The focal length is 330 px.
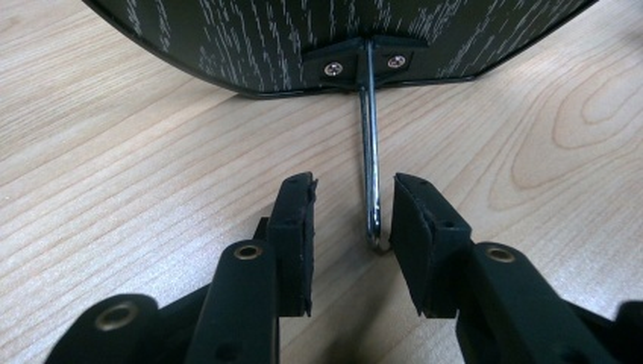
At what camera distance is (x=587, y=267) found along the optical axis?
10.5 cm

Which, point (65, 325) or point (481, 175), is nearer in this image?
point (65, 325)

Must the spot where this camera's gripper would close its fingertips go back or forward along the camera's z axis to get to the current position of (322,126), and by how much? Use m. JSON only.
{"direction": "forward", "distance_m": 0.022}

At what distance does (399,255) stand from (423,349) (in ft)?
0.088

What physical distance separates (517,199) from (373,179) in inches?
2.08

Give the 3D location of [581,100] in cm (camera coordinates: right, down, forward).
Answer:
(11.5, -3.6, 14.4)

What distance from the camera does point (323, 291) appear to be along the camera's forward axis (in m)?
0.101

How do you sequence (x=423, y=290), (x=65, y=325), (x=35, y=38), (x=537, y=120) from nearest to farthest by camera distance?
1. (x=423, y=290)
2. (x=65, y=325)
3. (x=537, y=120)
4. (x=35, y=38)

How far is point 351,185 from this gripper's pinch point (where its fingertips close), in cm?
1.0

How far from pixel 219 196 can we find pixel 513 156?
0.371 feet

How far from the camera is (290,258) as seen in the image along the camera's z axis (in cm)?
7.2

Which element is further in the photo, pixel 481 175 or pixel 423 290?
pixel 481 175

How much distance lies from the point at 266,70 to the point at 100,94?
3.07 inches

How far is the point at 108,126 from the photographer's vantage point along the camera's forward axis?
134 millimetres

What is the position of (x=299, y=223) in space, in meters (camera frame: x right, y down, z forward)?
(-0.005, 0.009, 0.072)

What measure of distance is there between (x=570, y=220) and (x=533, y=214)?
0.013 metres

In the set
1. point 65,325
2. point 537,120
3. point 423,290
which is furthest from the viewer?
point 537,120

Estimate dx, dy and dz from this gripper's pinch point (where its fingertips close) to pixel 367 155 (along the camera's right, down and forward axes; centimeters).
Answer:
(0.7, -1.7, 0.8)

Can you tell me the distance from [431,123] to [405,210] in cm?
6.5

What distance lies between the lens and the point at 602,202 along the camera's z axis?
4.63 inches

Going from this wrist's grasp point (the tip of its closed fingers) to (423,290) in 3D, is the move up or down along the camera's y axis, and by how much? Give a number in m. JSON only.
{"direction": "down", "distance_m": 0.017}

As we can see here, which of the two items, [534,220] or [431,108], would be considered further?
[431,108]

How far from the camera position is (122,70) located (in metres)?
0.151

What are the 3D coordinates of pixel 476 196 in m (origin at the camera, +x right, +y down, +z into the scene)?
(0.056, 0.005, 0.119)

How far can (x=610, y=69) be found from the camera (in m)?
0.156

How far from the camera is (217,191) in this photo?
0.119m

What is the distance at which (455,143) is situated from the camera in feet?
0.431
